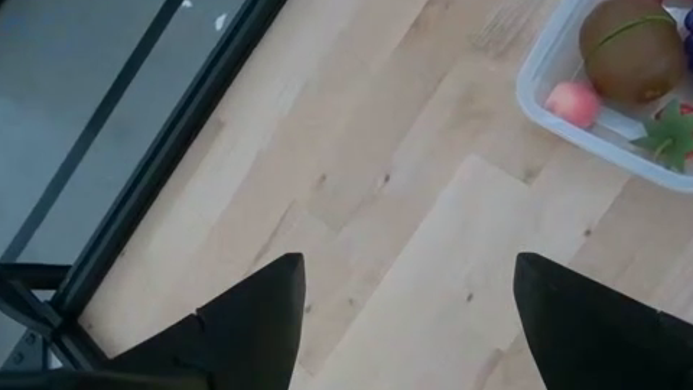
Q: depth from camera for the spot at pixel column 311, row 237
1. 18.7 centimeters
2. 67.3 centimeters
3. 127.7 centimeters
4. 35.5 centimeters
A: 4
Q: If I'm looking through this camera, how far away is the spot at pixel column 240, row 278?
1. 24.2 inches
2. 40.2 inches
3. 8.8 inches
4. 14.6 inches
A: 4
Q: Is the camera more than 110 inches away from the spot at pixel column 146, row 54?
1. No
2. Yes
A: 1
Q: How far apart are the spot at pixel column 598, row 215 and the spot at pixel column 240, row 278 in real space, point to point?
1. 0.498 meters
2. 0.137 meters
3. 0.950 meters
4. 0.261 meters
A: 4
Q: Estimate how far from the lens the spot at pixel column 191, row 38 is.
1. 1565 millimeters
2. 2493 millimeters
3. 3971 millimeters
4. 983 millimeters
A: 1
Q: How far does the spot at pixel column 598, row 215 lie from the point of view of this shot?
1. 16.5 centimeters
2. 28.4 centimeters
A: 2
